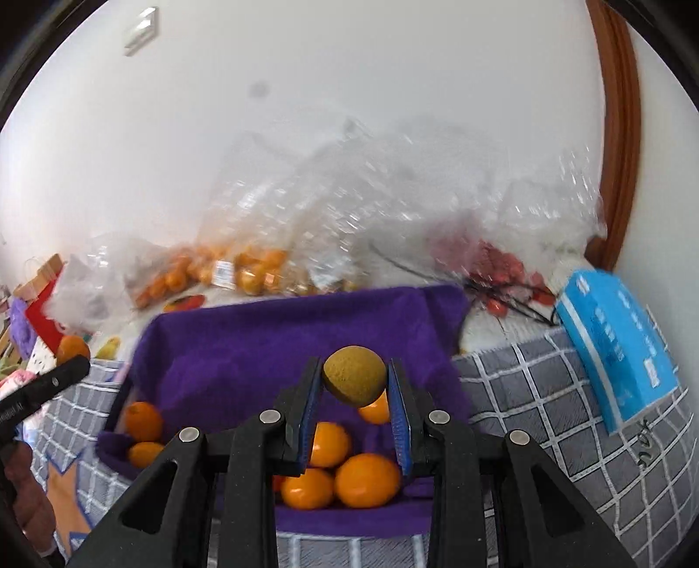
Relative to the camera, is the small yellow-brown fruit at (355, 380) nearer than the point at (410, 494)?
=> yes
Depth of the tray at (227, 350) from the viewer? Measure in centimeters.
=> 27.3
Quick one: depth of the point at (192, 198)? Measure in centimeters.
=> 38.3
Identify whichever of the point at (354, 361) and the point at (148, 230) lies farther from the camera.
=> point at (148, 230)
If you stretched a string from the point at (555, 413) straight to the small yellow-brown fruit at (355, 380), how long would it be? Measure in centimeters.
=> 18.9
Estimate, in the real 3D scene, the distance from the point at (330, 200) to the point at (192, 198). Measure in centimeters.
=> 27.5
